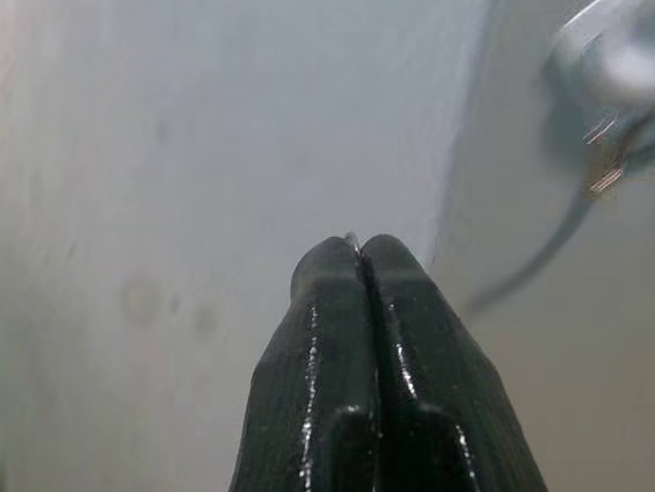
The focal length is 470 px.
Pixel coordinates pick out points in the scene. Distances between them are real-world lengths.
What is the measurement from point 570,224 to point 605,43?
48mm

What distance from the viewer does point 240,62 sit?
25.5 cm

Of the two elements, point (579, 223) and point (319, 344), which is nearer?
point (319, 344)

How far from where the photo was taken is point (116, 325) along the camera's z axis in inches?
16.45

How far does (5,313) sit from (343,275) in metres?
0.981

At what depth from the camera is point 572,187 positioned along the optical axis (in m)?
0.132

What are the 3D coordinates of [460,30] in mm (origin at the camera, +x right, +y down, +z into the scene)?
(45, -73, 158)

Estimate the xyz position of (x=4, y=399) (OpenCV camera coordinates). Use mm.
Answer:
(-609, 288, 889)

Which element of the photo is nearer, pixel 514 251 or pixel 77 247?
pixel 514 251

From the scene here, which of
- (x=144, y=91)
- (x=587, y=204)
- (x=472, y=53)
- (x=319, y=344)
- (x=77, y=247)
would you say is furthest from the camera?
(x=77, y=247)

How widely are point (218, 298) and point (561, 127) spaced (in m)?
0.215

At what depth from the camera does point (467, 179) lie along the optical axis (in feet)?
0.520

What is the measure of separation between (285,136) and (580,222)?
0.468 ft

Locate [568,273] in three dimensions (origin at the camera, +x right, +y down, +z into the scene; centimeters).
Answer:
(6.8, 0.8, 13.4)

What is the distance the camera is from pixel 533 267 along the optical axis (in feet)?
0.466

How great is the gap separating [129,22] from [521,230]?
0.360 metres

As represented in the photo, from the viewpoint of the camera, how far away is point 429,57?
168 millimetres

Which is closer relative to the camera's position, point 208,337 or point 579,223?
point 579,223

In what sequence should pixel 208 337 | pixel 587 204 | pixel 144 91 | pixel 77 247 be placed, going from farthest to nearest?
pixel 77 247 > pixel 144 91 > pixel 208 337 > pixel 587 204

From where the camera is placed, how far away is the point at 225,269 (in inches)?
11.03

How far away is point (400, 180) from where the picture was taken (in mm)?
181

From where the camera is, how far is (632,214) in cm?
12.1

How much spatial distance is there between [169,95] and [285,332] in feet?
0.969
